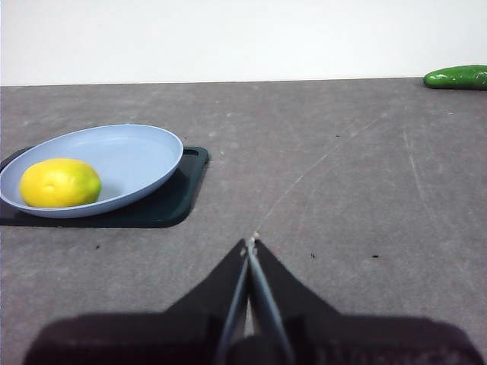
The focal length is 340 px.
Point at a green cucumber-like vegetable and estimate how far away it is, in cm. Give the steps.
Position in the image: (459, 76)
Endpoints: (455, 66), (455, 89)
Size in the image = 89 - 66 = 23 px
Real size ≈ 4.3 cm
Distance = focal length × real size / size in the image = 340 × 4.3 / 23 = 63.6 cm
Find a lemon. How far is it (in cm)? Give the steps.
Position in the image: (60, 182)
Endpoints: (60, 158), (60, 207)
Size in the image = 207 - 158 = 49 px
Real size ≈ 4.9 cm
Distance = focal length × real size / size in the image = 340 × 4.9 / 49 = 34.0 cm
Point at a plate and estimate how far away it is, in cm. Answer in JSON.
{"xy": [137, 157], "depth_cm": 44.4}
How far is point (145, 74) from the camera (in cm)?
77.2
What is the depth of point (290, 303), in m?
0.083
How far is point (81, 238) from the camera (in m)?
0.333
